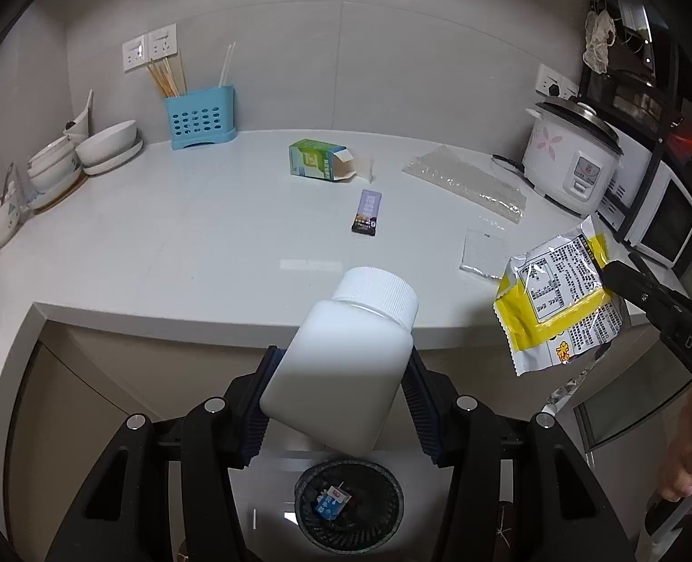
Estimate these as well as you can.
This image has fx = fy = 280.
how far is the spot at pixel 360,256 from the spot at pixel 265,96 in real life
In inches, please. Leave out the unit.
19.9

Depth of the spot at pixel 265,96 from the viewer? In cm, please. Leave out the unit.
51.7

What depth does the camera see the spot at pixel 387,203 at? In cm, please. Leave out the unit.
36.0

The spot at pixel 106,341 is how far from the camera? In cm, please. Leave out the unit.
26.7

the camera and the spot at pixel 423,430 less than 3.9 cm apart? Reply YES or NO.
NO

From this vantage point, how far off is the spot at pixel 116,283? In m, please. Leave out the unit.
0.222

